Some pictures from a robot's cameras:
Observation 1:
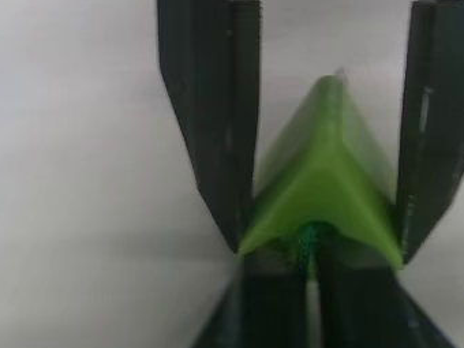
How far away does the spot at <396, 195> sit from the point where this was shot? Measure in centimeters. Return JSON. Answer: {"estimate_cm": 10.0}
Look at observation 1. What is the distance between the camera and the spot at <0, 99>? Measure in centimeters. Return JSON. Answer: {"estimate_cm": 16.6}
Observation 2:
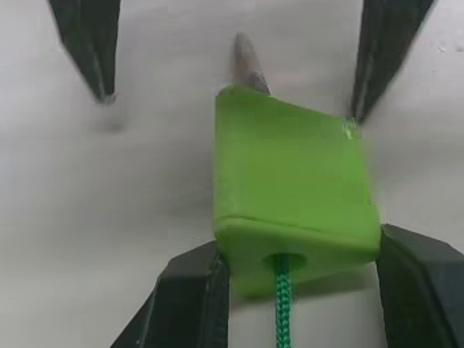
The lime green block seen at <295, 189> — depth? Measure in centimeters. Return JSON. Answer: {"estimate_cm": 9.4}
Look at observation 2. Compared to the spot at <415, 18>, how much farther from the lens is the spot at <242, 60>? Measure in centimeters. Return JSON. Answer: {"estimate_cm": 4.0}
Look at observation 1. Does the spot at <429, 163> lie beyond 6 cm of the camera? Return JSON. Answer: {"estimate": true}
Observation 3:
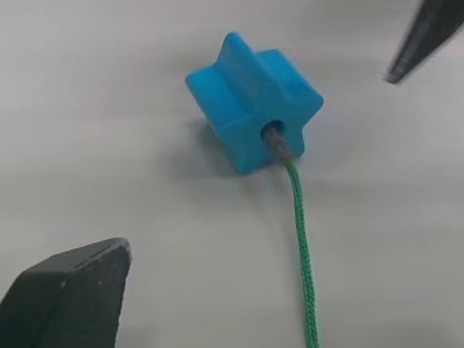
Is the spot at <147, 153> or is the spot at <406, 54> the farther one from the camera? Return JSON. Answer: {"estimate": "spot at <147, 153>"}
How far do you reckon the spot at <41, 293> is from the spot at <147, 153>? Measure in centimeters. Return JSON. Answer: {"estimate_cm": 10.4}
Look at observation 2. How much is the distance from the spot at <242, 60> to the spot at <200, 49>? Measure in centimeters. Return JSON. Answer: {"estimate_cm": 1.5}
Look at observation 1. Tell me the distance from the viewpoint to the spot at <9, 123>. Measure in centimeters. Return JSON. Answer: {"estimate_cm": 15.8}
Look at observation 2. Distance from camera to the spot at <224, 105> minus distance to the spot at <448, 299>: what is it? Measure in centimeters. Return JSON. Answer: {"estimate_cm": 3.8}
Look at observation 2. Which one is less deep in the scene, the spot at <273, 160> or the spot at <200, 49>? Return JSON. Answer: {"estimate": "spot at <273, 160>"}
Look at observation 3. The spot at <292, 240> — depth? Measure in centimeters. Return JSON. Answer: {"estimate_cm": 14.5}
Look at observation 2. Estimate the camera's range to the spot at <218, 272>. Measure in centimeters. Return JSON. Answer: {"estimate_cm": 8.5}
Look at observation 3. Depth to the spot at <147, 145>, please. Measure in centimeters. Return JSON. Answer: {"estimate_cm": 17.6}
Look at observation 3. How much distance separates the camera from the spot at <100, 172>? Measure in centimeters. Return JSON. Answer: {"estimate_cm": 16.9}
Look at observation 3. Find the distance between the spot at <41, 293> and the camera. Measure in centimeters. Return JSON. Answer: {"estimate_cm": 7.2}
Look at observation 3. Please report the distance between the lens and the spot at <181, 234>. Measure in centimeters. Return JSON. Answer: {"estimate_cm": 14.9}
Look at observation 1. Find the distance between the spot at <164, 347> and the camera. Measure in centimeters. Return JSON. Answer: {"estimate_cm": 10.3}
